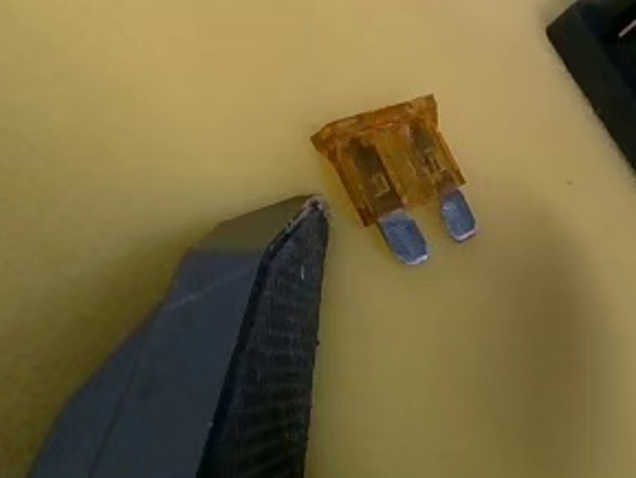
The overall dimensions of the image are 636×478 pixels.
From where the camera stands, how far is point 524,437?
0.324 ft

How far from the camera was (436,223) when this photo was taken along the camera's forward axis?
0.108 m

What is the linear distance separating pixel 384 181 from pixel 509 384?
28 mm

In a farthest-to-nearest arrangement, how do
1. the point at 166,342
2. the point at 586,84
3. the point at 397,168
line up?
the point at 586,84, the point at 397,168, the point at 166,342

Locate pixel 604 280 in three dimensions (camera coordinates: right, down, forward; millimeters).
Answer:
(41, 6, 121)

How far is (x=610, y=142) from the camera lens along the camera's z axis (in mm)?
145

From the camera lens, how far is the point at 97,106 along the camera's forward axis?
0.091m

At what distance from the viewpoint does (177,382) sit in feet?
0.214

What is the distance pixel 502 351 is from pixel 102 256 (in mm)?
48

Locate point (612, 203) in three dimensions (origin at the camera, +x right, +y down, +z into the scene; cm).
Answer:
(4.7, -0.6, 13.6)

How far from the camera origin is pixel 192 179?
0.094m

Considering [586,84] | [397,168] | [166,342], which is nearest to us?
[166,342]

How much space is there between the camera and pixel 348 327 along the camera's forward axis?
9.6 centimetres

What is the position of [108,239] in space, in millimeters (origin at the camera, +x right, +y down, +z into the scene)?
(-20, 0, 85)

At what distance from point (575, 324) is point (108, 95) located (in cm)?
6.4

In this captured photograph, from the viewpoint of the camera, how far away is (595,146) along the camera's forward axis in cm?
14.2

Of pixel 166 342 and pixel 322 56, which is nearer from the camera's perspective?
pixel 166 342

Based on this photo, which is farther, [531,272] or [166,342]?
[531,272]

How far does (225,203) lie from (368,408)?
2.6 centimetres

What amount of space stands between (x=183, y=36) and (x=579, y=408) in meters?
0.065

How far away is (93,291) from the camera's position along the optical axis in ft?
0.271

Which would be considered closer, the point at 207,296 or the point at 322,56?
the point at 207,296
